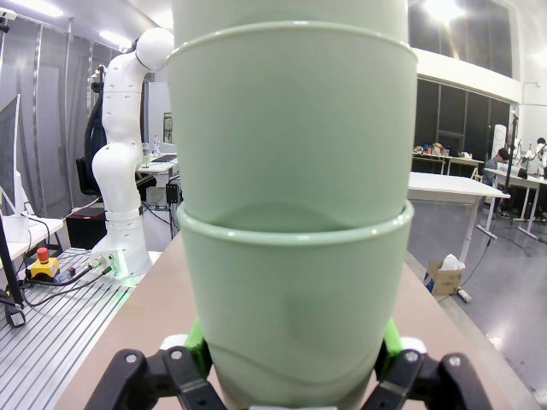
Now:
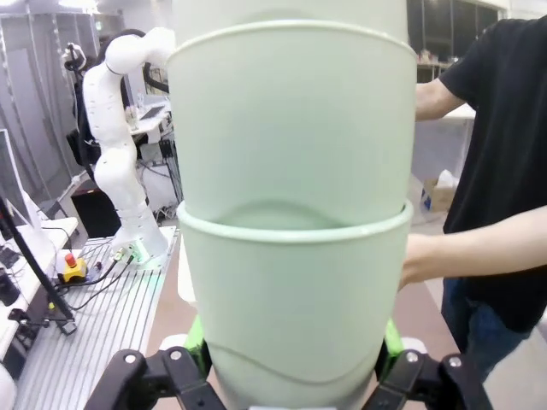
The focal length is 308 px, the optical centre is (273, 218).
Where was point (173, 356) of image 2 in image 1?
on the gripper
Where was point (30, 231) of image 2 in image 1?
[11, 216]
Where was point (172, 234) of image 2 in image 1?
[157, 258]
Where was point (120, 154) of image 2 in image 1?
[124, 149]
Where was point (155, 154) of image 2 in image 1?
[159, 198]
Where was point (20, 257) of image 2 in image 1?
out of view
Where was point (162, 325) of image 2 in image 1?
[120, 327]
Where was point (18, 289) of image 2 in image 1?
out of view
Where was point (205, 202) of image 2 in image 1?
moved
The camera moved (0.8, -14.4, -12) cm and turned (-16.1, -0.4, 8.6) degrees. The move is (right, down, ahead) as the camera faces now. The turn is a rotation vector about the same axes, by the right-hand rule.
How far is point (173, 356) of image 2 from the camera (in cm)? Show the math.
Match in image 1: it moves with the camera, so can't triangulate
Estimated depth ≈ 9.4 cm
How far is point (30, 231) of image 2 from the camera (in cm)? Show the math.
Match in image 1: (11, 216)
Lens distortion: too large to triangulate
Estimated depth ≈ 101.0 cm
